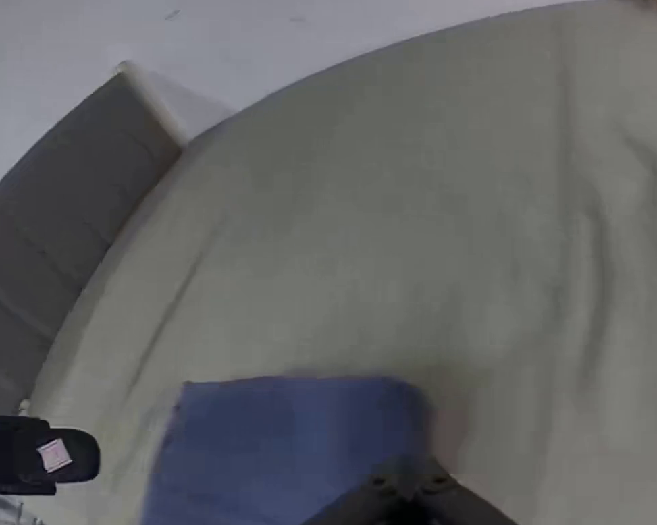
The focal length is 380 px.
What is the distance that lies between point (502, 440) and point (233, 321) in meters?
0.317

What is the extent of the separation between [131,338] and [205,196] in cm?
34.6

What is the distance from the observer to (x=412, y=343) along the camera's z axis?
28.9 cm

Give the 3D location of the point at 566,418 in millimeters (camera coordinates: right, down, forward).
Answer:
(143, 94, 189)

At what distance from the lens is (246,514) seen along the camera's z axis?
240mm

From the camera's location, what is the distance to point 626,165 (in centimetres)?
29.0

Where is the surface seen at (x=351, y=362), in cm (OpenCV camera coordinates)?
(1.8, 8.2, 30.8)

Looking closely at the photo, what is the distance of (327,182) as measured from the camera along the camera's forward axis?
1.761ft

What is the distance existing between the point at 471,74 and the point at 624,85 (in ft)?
0.868

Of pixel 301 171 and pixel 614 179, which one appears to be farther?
pixel 301 171

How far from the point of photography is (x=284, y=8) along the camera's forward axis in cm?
93.4

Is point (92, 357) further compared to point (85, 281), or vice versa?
point (85, 281)

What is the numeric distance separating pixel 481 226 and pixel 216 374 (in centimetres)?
30.6

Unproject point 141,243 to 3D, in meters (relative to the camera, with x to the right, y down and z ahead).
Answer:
(-0.429, -0.051, 0.825)

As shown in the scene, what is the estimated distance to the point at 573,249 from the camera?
265mm

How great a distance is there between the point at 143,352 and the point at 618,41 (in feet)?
3.007

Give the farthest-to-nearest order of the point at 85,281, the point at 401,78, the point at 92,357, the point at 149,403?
the point at 85,281 → the point at 401,78 → the point at 92,357 → the point at 149,403

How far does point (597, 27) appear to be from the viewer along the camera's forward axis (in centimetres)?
54.5

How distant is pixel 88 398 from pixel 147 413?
8.02 inches

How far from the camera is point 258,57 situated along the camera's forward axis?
1.070m

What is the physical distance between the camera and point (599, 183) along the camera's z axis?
293 mm

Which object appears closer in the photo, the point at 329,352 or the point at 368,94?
the point at 329,352

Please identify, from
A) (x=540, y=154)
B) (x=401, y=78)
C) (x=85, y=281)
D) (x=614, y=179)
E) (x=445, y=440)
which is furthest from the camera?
(x=85, y=281)
